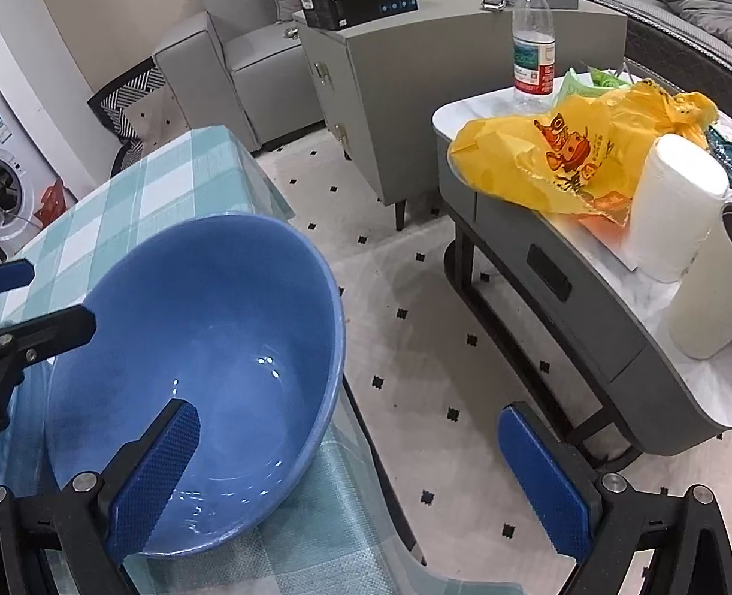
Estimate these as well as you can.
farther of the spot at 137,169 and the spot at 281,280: the spot at 137,169
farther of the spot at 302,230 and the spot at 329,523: the spot at 302,230
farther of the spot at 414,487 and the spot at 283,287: the spot at 414,487
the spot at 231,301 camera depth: 8.0 inches
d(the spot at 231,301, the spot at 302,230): 29.8 inches
